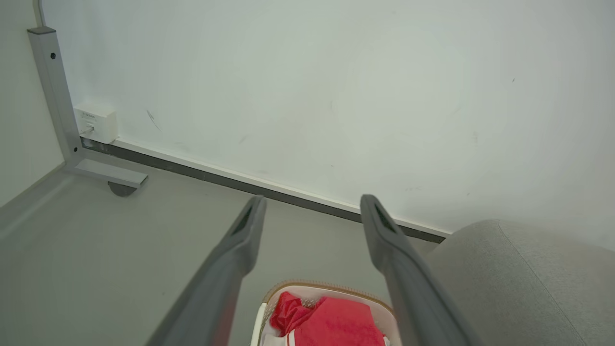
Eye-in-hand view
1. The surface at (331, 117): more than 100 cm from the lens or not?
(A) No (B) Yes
(A)
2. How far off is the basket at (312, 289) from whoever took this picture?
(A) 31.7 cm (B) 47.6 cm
(B)
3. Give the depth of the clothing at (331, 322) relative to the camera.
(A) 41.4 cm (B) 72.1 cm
(A)
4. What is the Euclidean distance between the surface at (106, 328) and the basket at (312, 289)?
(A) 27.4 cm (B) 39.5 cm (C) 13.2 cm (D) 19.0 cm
(B)
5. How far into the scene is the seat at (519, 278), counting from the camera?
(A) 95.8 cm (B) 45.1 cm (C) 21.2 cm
(B)
